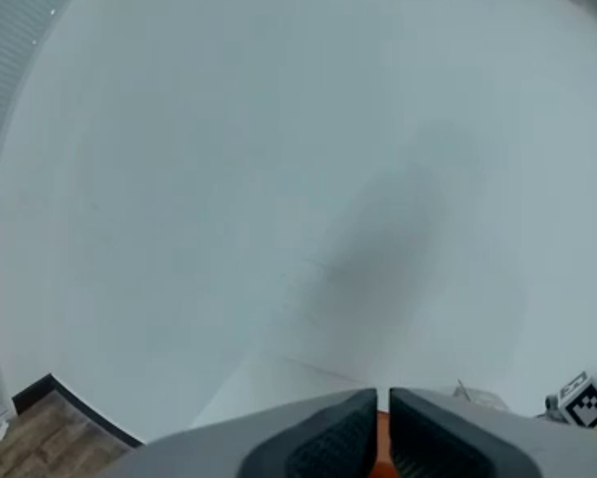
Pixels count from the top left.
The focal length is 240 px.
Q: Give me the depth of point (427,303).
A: 22.9 in
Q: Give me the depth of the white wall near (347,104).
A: 24.2 in
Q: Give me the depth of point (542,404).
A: 19.0 in
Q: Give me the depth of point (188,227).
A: 27.2 in
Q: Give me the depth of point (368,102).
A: 23.8 in
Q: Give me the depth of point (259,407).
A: 17.8 in
